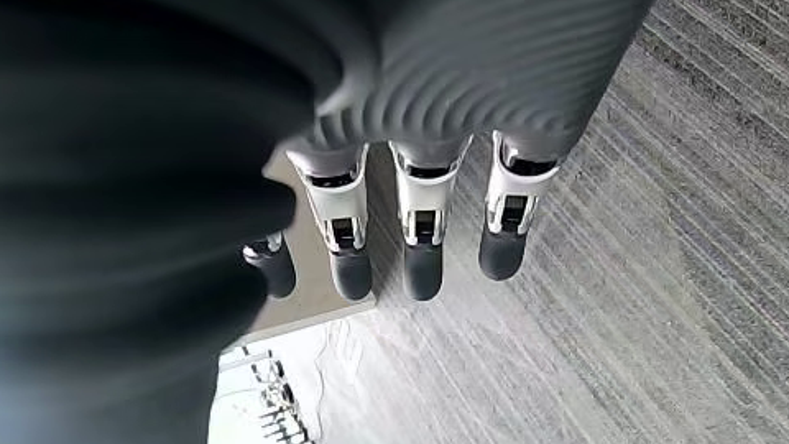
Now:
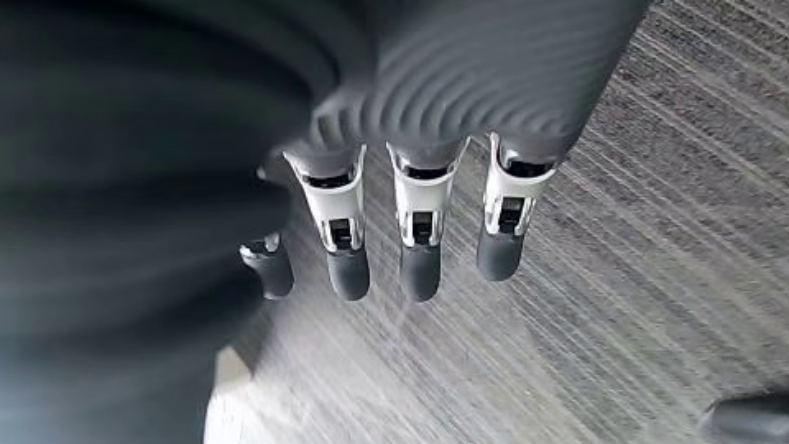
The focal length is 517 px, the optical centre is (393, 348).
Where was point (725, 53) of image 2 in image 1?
out of view
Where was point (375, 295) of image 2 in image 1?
hidden
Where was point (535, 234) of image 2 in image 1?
[707, 137]
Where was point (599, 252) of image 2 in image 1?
[786, 156]
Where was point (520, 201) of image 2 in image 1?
on the gripper
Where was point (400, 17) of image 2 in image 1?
on the gripper
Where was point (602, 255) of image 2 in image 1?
out of view
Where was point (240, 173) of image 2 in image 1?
on the gripper
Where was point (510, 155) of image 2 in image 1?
on the gripper
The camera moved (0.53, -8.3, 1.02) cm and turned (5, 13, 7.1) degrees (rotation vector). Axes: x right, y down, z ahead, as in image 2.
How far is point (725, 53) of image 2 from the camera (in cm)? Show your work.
In image 1: out of view, so can't triangulate
Estimated depth ≈ 52.8 cm
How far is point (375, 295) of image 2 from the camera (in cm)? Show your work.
In image 1: hidden, so can't triangulate
Estimated depth ≈ 111.7 cm
